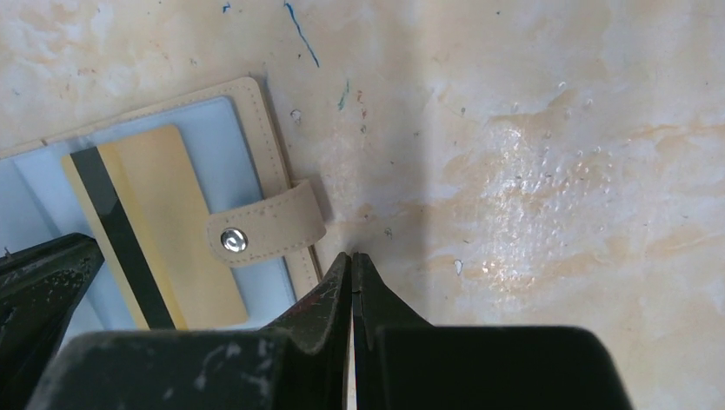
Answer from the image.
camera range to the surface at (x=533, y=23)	12 cm
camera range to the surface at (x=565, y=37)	12 cm
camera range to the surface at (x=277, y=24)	13 cm
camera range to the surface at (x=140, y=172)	15 cm
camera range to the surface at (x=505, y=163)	13 cm
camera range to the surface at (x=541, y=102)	13 cm
